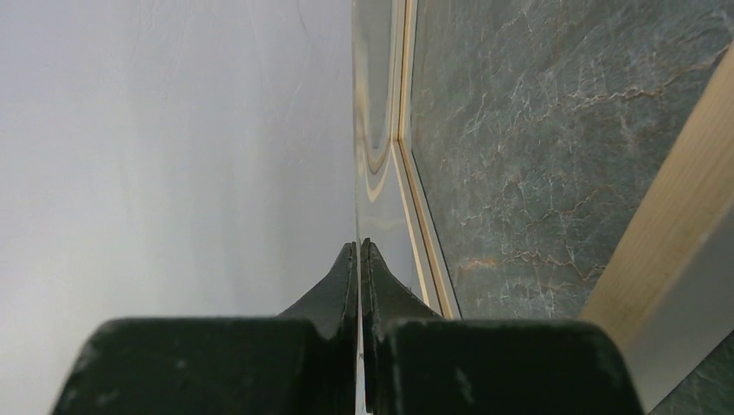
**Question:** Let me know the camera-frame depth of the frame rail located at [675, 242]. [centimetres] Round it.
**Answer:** 7 centimetres

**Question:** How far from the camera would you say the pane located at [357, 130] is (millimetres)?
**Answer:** 559 millimetres

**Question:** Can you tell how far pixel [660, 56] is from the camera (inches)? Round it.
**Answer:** 4 inches

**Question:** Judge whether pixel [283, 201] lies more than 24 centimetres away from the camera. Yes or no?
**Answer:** Yes

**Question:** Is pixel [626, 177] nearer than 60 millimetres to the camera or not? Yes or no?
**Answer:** No

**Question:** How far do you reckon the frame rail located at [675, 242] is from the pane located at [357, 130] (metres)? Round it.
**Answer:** 0.51 metres

